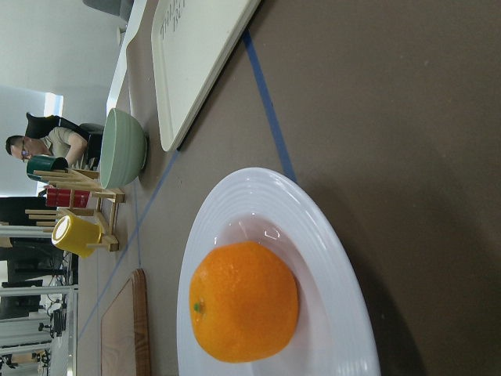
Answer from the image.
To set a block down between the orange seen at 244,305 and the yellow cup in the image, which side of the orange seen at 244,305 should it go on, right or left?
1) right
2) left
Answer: 2
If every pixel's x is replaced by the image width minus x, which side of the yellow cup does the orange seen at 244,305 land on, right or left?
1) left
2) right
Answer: 1
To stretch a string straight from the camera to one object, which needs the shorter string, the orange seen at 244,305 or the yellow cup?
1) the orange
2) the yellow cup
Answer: 1
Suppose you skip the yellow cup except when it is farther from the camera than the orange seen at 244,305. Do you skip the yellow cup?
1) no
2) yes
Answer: 1
